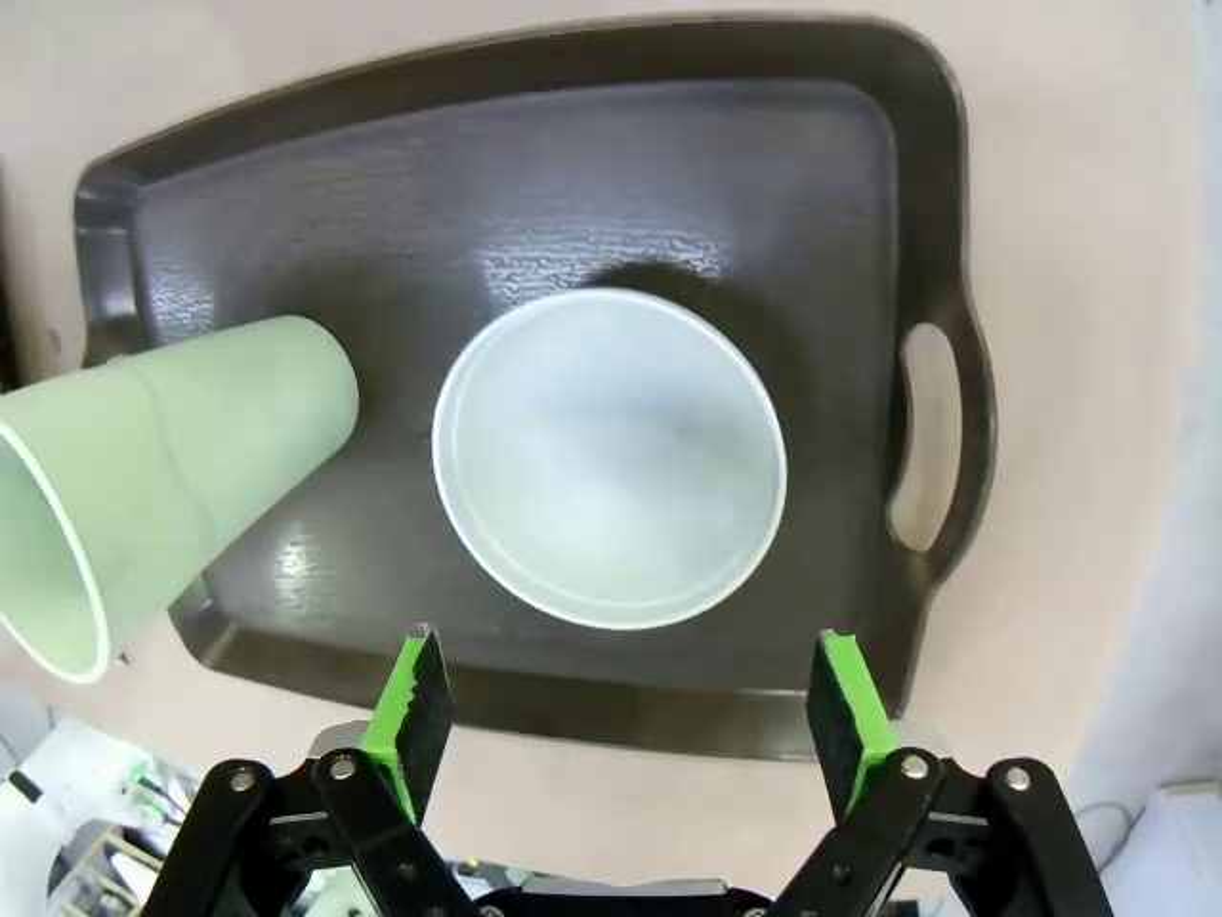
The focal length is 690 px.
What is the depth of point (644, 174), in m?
0.23
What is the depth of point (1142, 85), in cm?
17.6
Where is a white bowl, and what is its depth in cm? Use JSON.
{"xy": [610, 455], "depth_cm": 26.4}
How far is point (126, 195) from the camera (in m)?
0.26
